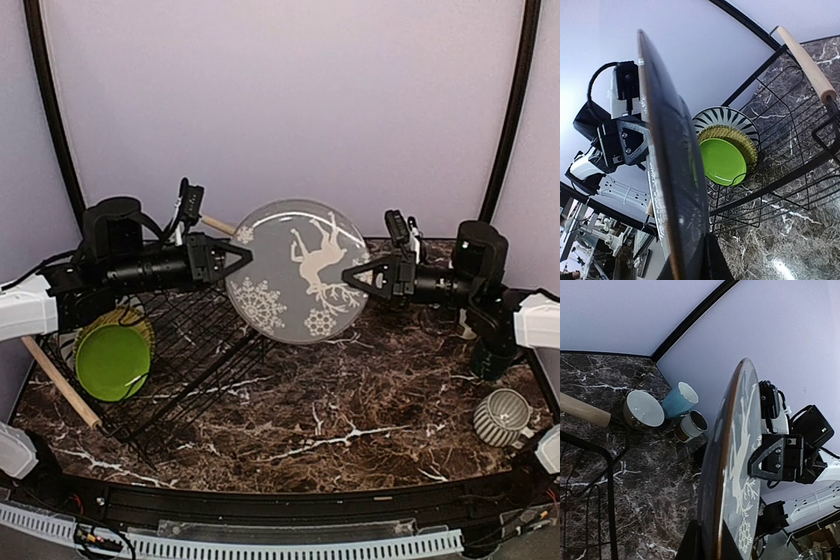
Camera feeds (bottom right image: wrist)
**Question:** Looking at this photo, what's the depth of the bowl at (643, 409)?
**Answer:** 53.3 centimetres

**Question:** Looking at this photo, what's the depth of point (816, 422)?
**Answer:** 30.6 centimetres

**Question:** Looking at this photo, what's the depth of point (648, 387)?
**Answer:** 67.2 centimetres

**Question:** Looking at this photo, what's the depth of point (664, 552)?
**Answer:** 34.9 centimetres

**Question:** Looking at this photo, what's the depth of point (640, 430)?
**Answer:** 52.5 centimetres

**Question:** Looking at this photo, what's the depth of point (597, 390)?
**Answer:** 48.6 centimetres

